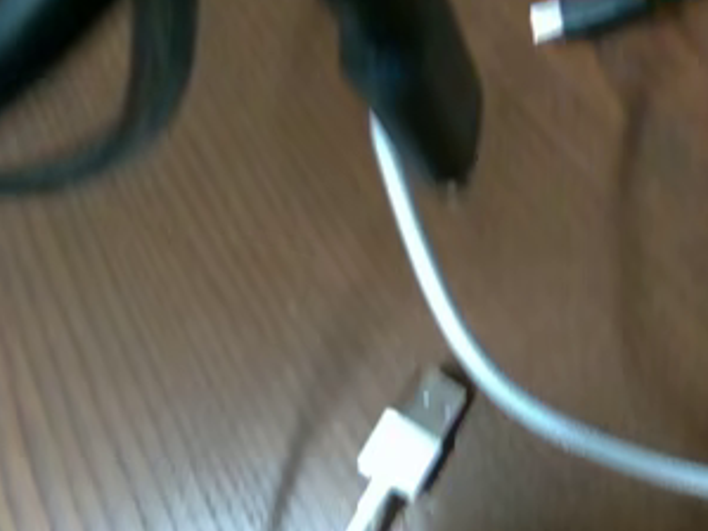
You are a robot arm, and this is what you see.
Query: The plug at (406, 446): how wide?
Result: 16 millimeters
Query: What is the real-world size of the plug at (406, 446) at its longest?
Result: 27 millimeters
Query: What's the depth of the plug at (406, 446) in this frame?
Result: 169 millimeters
